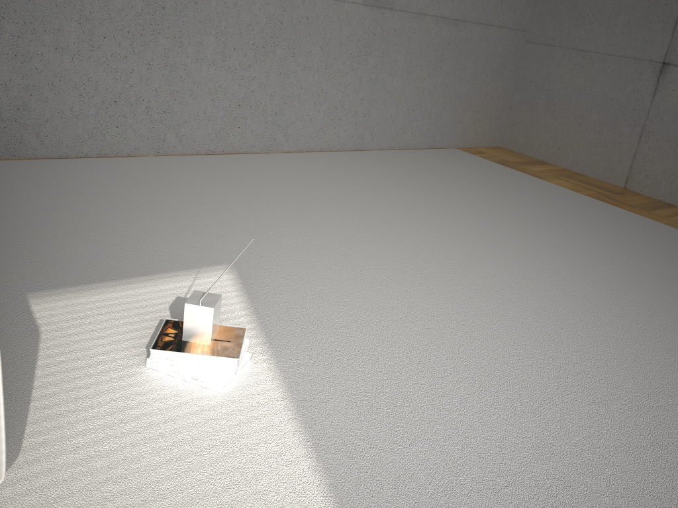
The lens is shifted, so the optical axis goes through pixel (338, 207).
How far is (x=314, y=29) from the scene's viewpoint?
4.41 m

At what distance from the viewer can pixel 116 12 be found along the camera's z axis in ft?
11.7

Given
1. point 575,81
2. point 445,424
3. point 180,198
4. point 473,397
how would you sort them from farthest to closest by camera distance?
1. point 575,81
2. point 180,198
3. point 473,397
4. point 445,424

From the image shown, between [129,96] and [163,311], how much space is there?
6.92ft

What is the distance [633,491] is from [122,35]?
3485 millimetres

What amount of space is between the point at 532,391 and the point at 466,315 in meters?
0.51

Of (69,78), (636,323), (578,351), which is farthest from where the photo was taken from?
(69,78)

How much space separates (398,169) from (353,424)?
3130 mm

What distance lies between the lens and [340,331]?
2174mm

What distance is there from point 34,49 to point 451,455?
315 centimetres

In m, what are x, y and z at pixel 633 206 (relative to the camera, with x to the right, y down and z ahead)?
(2.33, -0.01, 4.62)

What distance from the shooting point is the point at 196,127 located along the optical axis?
4128 millimetres

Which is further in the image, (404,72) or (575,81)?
(575,81)

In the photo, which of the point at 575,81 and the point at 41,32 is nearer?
the point at 41,32

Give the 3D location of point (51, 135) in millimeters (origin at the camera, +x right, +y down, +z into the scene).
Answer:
(-1766, -438, 3593)

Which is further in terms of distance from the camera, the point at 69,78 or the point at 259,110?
the point at 259,110

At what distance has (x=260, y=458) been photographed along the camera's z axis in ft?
4.98

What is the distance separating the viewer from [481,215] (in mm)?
3799

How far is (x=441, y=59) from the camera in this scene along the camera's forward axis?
5.28 meters

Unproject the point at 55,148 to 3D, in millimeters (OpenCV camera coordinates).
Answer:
(-1757, -365, 3632)

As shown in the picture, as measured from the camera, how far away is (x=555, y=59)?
18.4ft

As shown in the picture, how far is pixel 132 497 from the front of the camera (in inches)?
53.1

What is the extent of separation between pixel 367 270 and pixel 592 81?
370 centimetres
